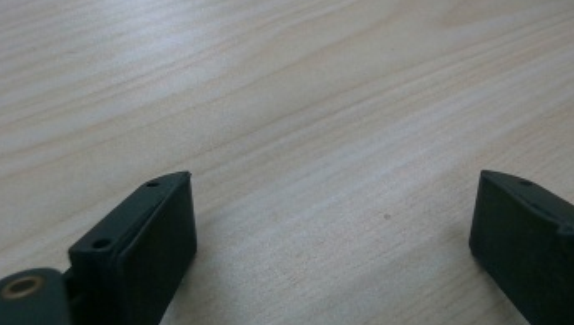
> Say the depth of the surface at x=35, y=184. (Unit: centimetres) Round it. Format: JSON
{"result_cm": 12}
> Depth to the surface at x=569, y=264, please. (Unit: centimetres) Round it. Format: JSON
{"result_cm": 6}
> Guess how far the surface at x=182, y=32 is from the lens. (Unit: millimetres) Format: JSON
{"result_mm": 151}
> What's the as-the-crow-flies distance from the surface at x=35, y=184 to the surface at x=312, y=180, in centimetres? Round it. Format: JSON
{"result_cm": 9}
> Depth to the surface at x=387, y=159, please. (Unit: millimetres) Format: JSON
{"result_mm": 121}
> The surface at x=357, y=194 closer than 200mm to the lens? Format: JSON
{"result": true}
